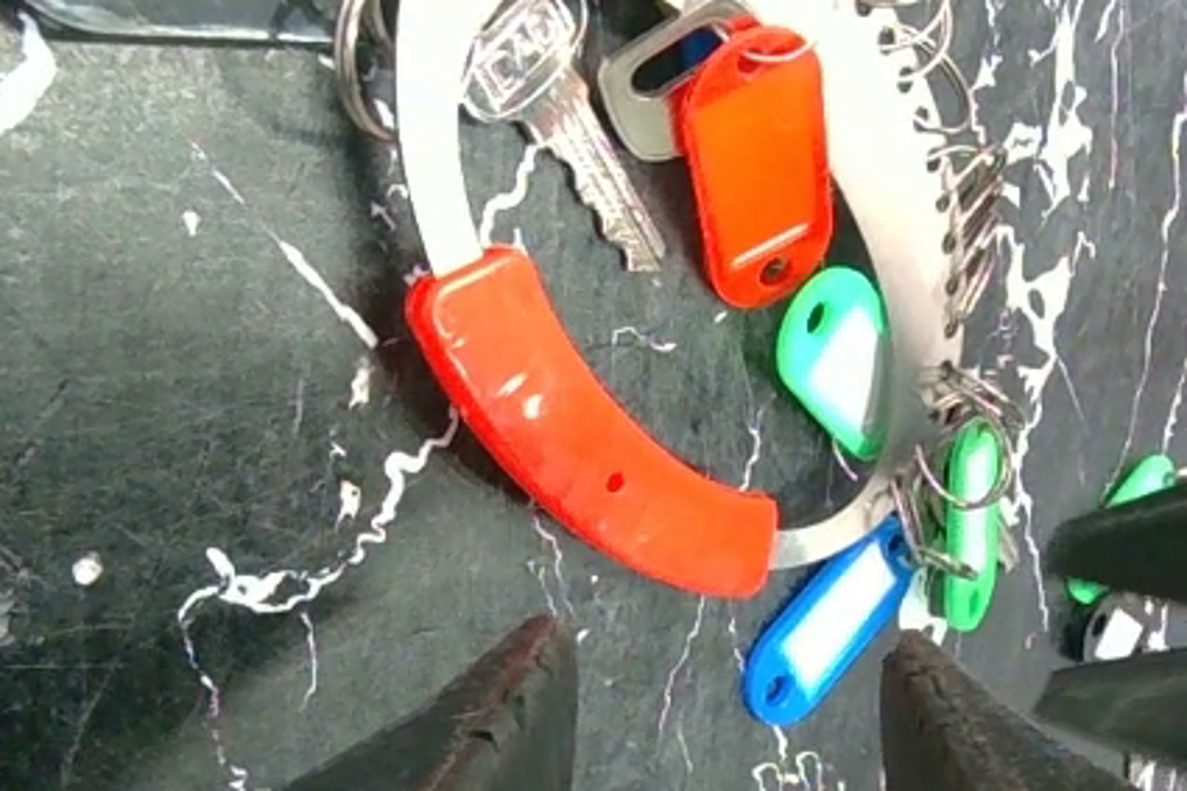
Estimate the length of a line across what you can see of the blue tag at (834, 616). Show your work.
Actual size ~ 4.6 cm
Endpoints: (751, 714), (900, 539)
Size in the image = sqrt((900 - 751)**2 + (714 - 539)**2) = 230 px
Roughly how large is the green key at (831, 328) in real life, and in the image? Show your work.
Actual size ~ 2.7 cm
Endpoints: (825, 429), (836, 270)
Size in the image = sqrt((836 - 825)**2 + (429 - 270)**2) = 159 px
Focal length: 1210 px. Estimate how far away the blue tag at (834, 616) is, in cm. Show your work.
Distance = focal length * actual size / size in the image = 1210 * 4.6 / 230 = 24.2 cm
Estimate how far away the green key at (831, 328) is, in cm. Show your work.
Distance = focal length * actual size / size in the image = 1210 * 2.7 / 159 = 20.5 cm
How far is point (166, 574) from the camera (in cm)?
13.7
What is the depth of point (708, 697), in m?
0.21
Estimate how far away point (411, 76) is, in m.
0.14
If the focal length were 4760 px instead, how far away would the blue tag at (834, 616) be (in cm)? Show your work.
Distance = focal length * actual size / size in the image = 4760 * 4.6 / 230 = 95.2 cm
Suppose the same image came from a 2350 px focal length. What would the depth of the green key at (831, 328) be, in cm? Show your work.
Distance = focal length * actual size / size in the image = 2350 * 2.7 / 159 = 39.9 cm
